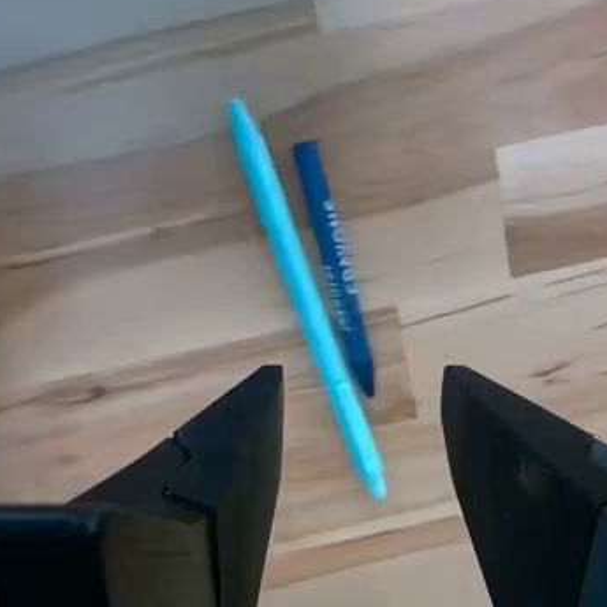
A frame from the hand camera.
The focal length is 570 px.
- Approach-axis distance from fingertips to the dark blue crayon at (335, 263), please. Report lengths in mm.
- 84 mm
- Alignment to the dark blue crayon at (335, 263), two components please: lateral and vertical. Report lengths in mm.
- 6 mm left / 1 mm up
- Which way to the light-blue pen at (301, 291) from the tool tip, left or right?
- Left
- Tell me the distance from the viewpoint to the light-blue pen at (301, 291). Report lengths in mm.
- 189 mm
